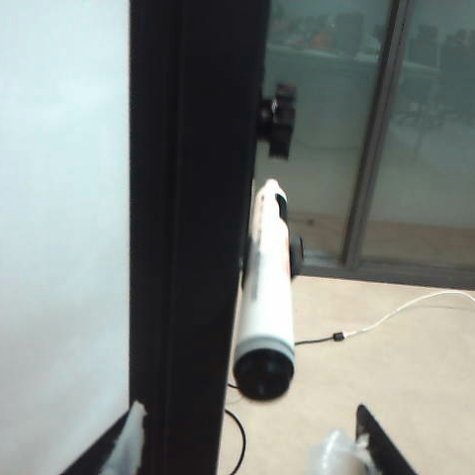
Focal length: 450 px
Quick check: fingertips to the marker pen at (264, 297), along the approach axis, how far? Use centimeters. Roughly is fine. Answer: ~3 centimetres.
